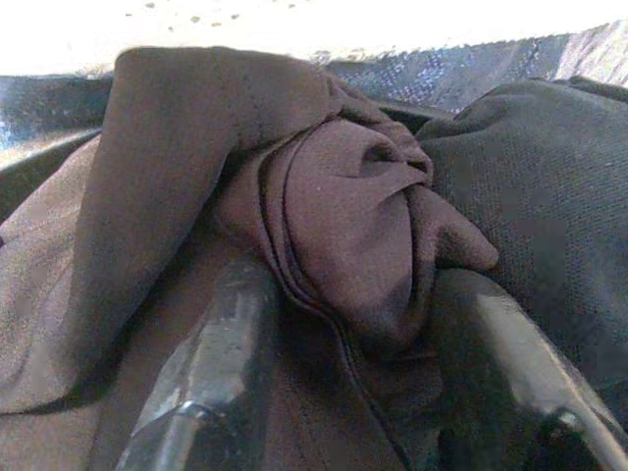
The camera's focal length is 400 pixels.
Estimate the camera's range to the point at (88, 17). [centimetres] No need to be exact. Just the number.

11

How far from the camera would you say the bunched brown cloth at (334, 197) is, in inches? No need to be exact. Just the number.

3

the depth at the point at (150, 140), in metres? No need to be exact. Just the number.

0.08

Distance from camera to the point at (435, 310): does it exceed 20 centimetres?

no

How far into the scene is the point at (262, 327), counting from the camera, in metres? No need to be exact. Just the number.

0.07

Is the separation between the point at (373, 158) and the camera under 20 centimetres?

yes

